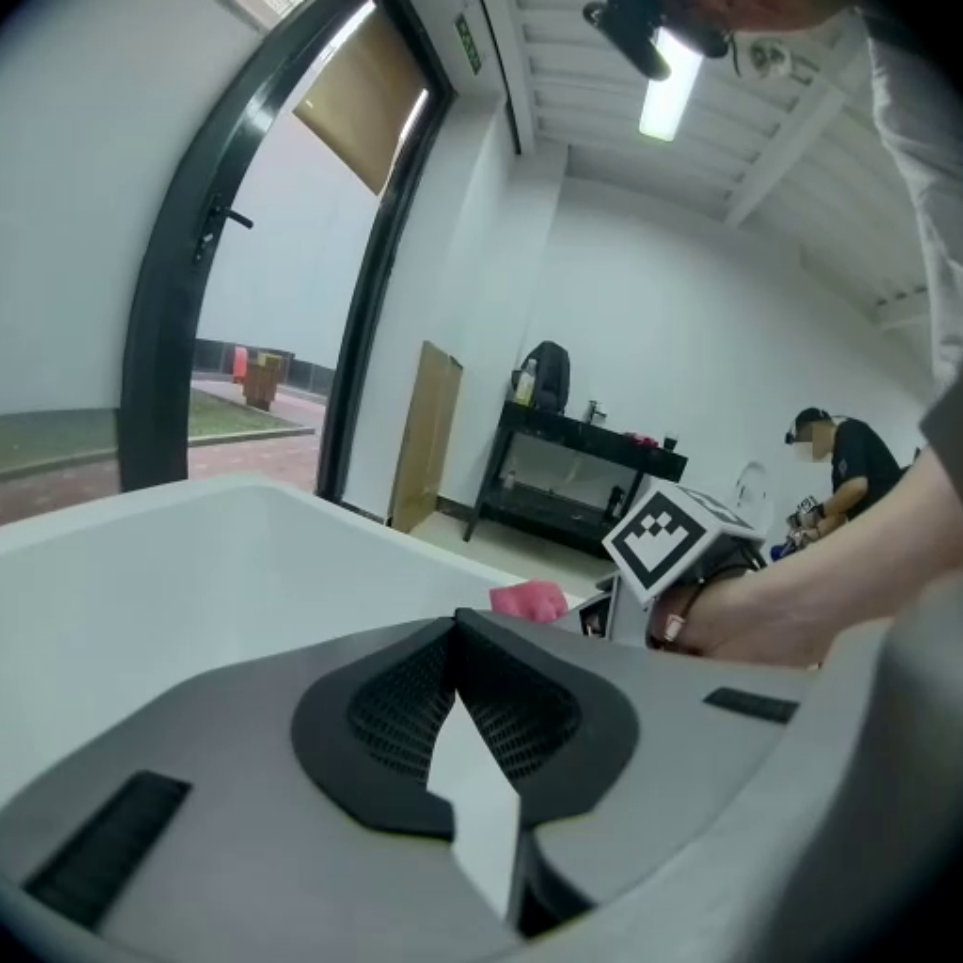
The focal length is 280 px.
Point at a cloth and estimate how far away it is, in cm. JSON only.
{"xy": [529, 602], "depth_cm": 25.7}
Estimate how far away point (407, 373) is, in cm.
116.6
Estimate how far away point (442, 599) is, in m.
0.355
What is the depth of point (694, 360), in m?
1.409
